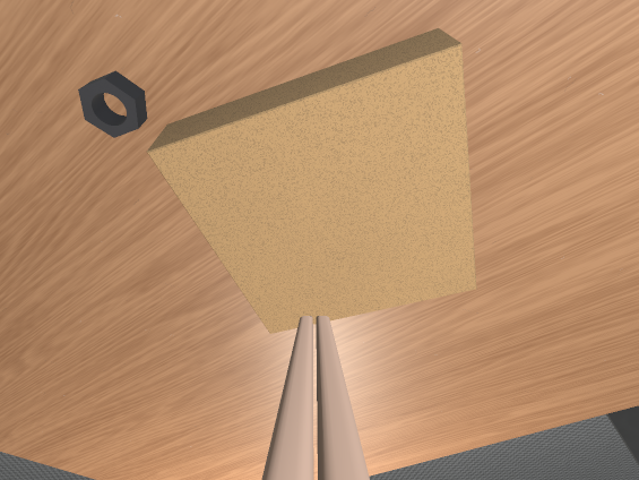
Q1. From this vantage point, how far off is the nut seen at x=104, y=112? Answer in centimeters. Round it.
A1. 23 centimeters

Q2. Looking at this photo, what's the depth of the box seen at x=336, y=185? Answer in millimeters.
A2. 228 millimeters

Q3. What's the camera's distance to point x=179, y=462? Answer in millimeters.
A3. 623 millimeters

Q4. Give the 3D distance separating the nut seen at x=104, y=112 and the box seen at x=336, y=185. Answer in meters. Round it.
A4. 0.16 meters

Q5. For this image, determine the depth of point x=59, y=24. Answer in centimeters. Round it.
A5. 20 centimeters

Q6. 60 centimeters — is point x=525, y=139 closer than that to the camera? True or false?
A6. true

